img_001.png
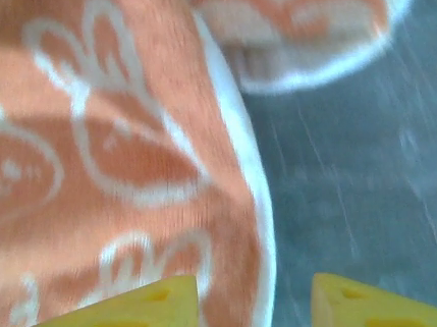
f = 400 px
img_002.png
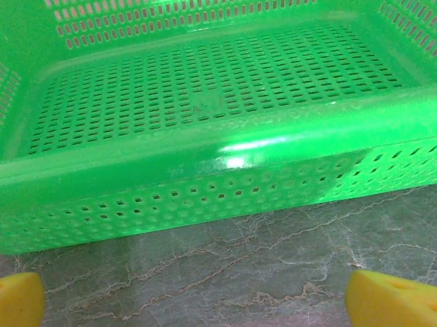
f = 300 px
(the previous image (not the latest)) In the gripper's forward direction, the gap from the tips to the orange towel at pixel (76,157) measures 2 inches.
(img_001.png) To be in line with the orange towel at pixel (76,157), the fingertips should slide 2 inches left.
